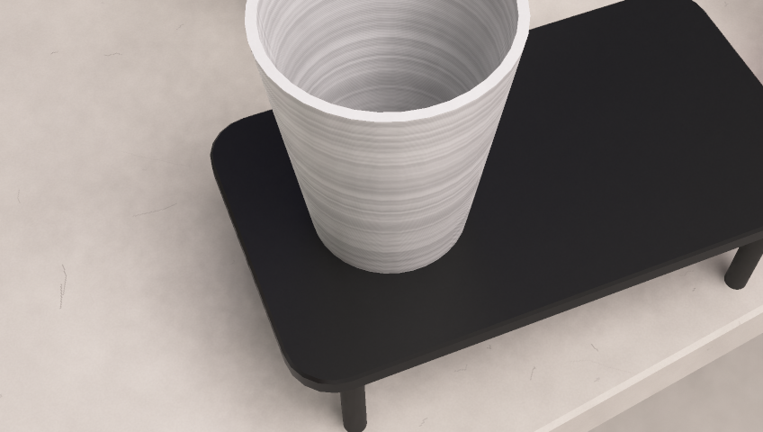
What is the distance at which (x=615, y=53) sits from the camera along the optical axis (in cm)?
38.8

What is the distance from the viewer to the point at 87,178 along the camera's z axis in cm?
43.4

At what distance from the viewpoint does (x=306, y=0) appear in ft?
0.994

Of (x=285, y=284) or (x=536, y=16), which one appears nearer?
(x=285, y=284)

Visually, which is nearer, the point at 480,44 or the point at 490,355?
the point at 480,44

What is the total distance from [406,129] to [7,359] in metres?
0.208

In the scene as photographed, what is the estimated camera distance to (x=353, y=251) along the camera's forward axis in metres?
0.328

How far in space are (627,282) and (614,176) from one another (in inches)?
1.56

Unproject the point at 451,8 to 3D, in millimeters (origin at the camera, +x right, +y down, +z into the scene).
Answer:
(20, -61, 310)

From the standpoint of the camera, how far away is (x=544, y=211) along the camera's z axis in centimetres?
35.0

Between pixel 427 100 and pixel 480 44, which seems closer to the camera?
pixel 480 44

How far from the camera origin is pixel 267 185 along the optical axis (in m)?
0.357

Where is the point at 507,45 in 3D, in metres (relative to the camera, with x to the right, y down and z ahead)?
(0.034, -0.046, 0.285)

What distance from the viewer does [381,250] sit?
1.057 feet

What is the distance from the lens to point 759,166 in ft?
1.177

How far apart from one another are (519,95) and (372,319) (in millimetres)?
103

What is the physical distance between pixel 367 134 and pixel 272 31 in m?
0.050
